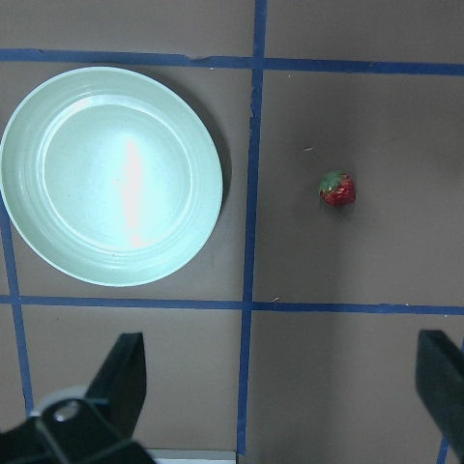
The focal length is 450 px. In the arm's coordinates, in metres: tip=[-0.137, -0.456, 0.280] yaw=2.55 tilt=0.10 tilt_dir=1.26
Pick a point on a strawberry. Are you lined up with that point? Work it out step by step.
Strawberry: pixel (338, 188)
Where the gripper would land: (257, 183)
Gap right in the picture ≈ 0.072 m
Gap up in the picture ≈ -0.002 m
Picture right, in the arm's axes = (cos(yaw), sin(yaw)) = (cos(2.55), sin(2.55)) = (-0.830, 0.558)
Picture up, in the arm's axes = (-sin(yaw), cos(yaw)) = (-0.558, -0.830)
Move = gap right × picture right + gap up × picture up = 0.072 × (-0.830, 0.558) + (-0.002) × (-0.558, -0.830) = (-0.059, 0.042) m
Target = tip + move = (-0.137, -0.456) + (-0.059, 0.042) = (-0.196, -0.414) m
Length of the move = √((-0.059)² + 0.042²) = 0.072 m
Lined up (within 0.02 m)? 0.072 ≥ 0.02, so no
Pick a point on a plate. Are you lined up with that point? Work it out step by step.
Plate: pixel (110, 174)
Where the gripper would land: (257, 183)
Gap right in the picture ≈ -0.137 m
Gap up in the picture ≈ 0.013 m
Picture right, in the arm's axes = (cos(yaw), sin(yaw)) = (cos(2.55), sin(2.55)) = (-0.830, 0.558)
Picture up, in the arm's axes = (-sin(yaw), cos(yaw)) = (-0.558, -0.830)
Move = gap right × picture right + gap up × picture up = -0.137 × (-0.830, 0.558) + 0.013 × (-0.558, -0.830) = (0.106, -0.087) m
Target = tip + move = (-0.137, -0.456) + (0.106, -0.087) = (-0.031, -0.543) m
Length of the move = √(0.106² + (-0.087)²) = 0.137 m
Lined up (within 0.02 m)? 0.137 ≥ 0.02, so no
